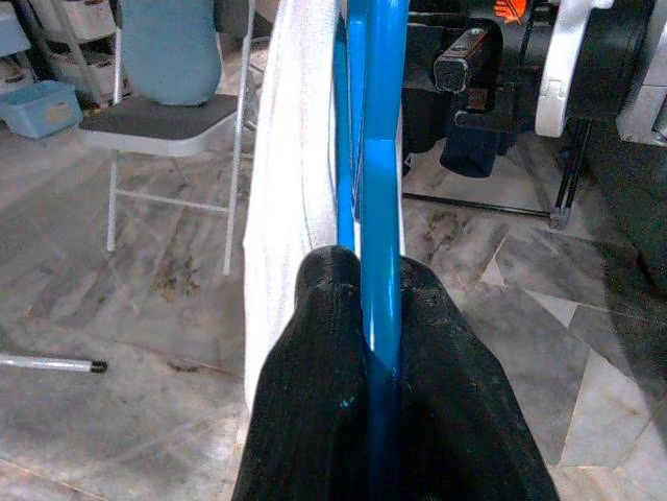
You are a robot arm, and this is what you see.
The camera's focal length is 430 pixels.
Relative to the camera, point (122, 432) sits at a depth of 33 inches.
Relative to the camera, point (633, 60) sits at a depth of 6 inches.
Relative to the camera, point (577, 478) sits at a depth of 32 inches.
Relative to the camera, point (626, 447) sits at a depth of 33 inches.
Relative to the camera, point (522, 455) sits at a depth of 2 inches.
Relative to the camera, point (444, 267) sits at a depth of 49 inches.
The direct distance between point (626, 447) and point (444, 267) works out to 23 inches.
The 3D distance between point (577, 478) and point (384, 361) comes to 38 inches.
